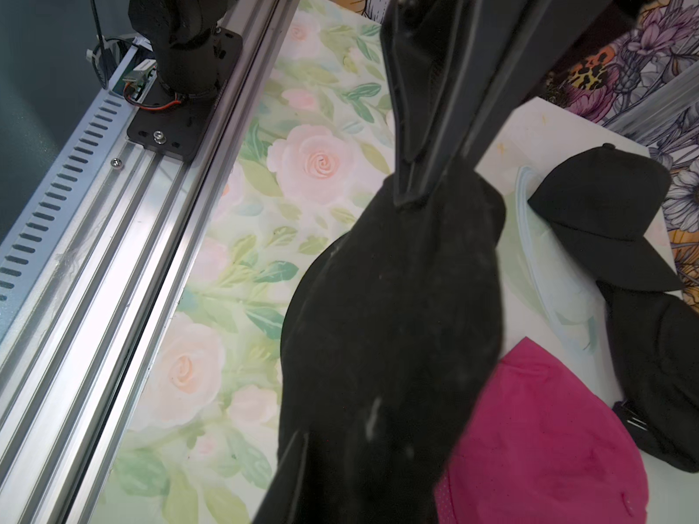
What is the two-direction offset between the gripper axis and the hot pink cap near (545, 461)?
177 millimetres right, 155 millimetres down

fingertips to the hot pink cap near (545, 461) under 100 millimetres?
no

